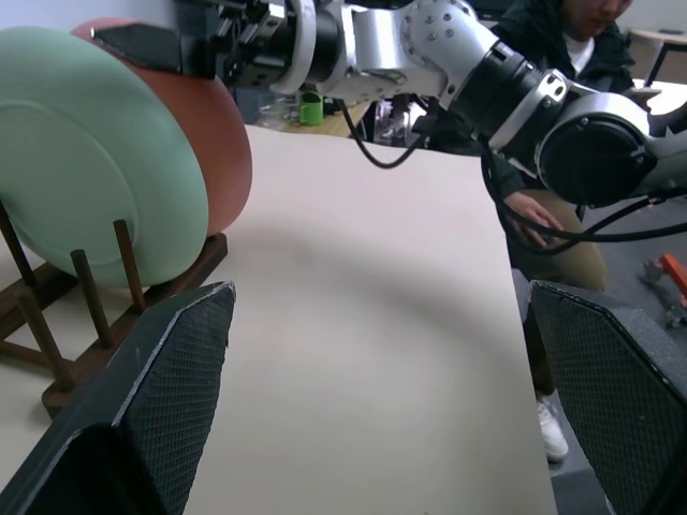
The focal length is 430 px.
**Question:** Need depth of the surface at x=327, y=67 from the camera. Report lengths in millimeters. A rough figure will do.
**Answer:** roughly 296 millimeters

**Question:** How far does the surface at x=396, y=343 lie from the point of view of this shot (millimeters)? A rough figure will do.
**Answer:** roughly 340 millimeters

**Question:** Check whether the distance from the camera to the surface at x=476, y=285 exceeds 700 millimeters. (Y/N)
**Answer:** N

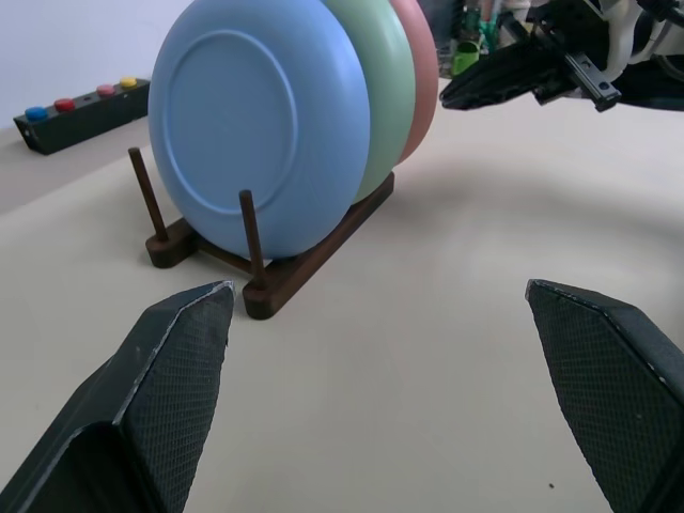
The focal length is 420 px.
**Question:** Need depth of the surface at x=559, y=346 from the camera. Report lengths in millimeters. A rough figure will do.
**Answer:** roughly 88 millimeters

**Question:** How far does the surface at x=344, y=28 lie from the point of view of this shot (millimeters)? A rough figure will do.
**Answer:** roughly 244 millimeters

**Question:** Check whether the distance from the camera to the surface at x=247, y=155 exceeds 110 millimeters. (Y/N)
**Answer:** Y

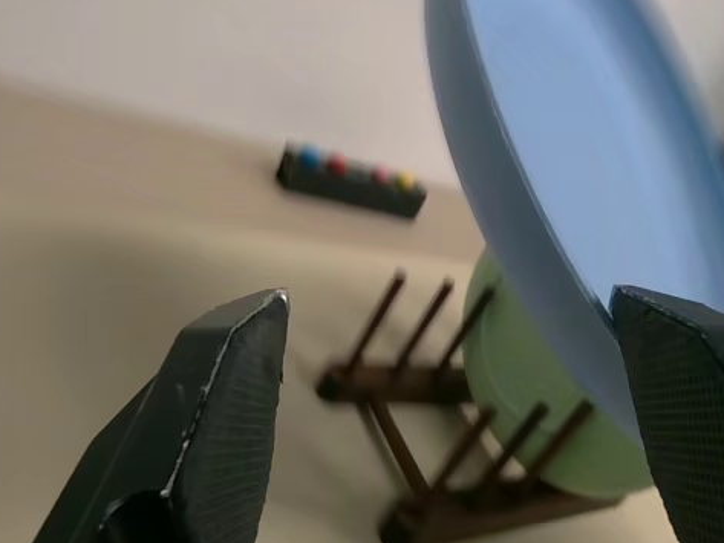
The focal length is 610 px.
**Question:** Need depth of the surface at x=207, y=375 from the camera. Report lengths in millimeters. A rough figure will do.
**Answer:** roughly 70 millimeters

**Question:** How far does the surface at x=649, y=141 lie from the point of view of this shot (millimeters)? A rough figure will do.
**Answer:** roughly 260 millimeters

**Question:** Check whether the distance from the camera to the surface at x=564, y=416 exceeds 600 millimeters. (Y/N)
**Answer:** N

